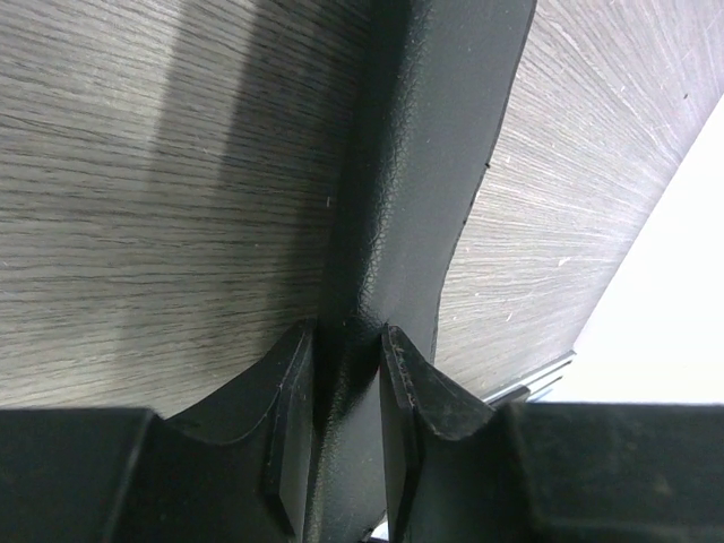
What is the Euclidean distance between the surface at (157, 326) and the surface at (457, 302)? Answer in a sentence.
In the real scene, the surface at (157, 326) and the surface at (457, 302) are separated by 21.3 centimeters, point to point.
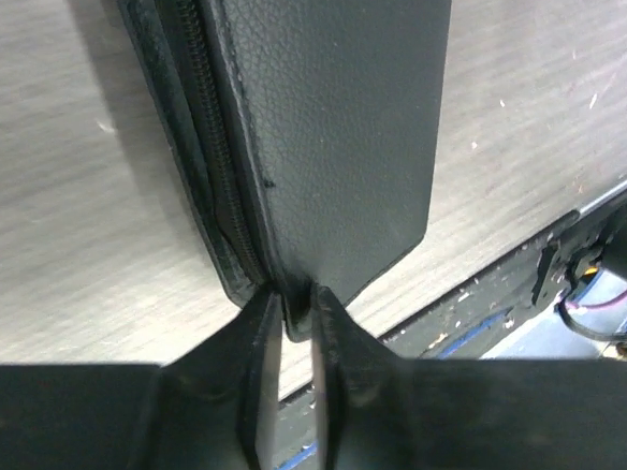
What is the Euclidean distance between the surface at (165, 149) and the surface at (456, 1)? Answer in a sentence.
In the real scene, the surface at (165, 149) and the surface at (456, 1) are separated by 12.5 centimeters, point to point.
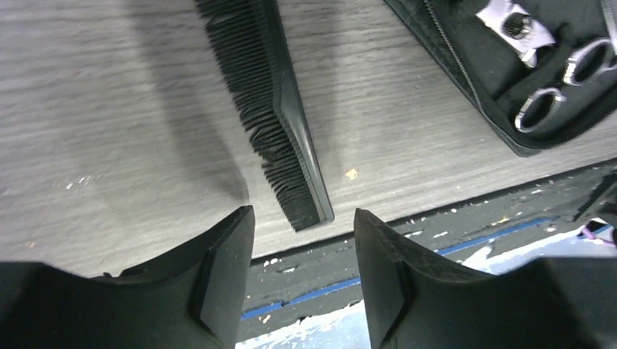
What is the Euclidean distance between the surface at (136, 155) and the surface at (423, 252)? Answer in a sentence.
In the real scene, the surface at (136, 155) and the surface at (423, 252) are separated by 10.5 centimeters, point to point.
